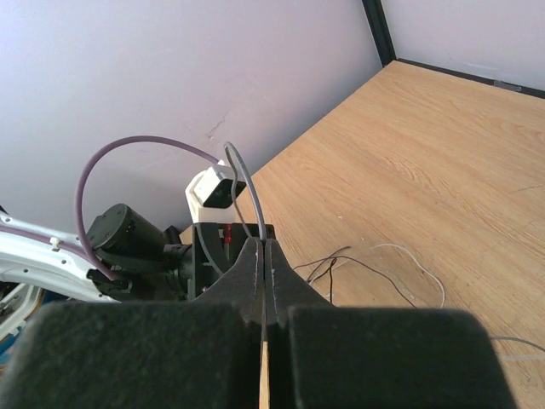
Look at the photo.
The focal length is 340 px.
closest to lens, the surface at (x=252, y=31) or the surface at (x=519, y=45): The surface at (x=519, y=45)
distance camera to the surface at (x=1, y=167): 660 mm
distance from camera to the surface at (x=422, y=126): 664 mm
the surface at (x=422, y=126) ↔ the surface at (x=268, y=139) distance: 382 mm
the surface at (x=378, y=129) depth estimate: 724 mm
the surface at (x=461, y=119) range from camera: 625 mm
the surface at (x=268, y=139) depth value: 884 mm
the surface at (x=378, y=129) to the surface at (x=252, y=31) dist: 349 mm
